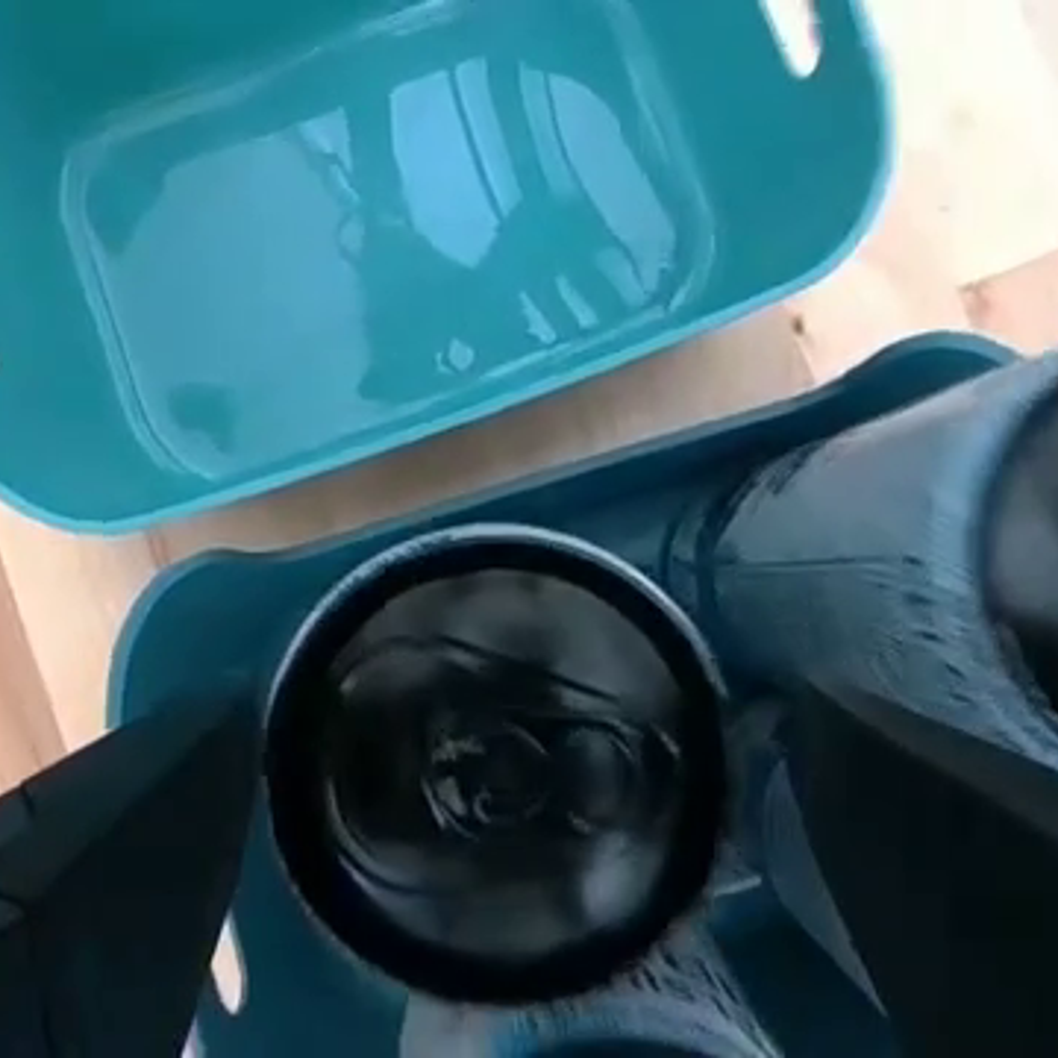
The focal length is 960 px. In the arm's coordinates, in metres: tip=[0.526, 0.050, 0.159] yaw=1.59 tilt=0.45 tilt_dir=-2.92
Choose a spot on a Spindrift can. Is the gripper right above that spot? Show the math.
Spindrift can: pixel (1056, 559)
Spot straight below the gripper: (525, 695)
Error right in the picture ≈ 0.061 m
Error up in the picture ≈ 0.016 m
Picture right, in the arm's axes = (cos(yaw), sin(yaw)) = (cos(1.59), sin(1.59)) = (-0.019, 1.000)
Picture up, in the arm's axes = (-sin(yaw), cos(yaw)) = (-1.000, -0.019)
Move = error right × picture right + error up × picture up = 0.061 × (-0.019, 1.000) + 0.016 × (-1.000, -0.019) = (-0.017, 0.061) m
Goal = tip + move = (0.526, 0.050) + (-0.017, 0.061) = (0.509, 0.111) m
Length of the move = √((-0.017)² + 0.061²) = 0.063 m
Lined up (within 0.02 m)? 0.063 ≥ 0.02, so no
